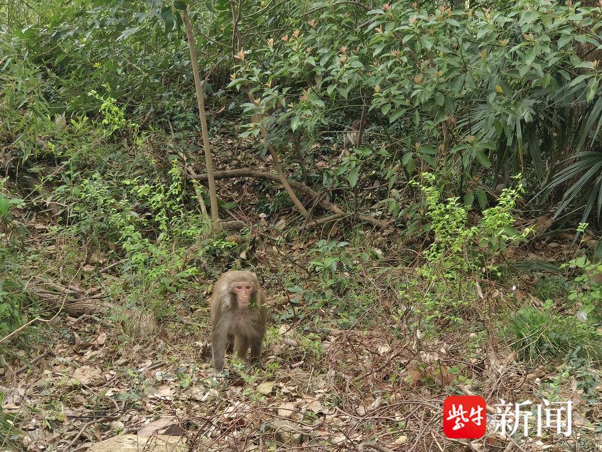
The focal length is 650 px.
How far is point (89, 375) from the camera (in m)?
5.621
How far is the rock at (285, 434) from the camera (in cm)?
431.6
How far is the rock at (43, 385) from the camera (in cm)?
539.5
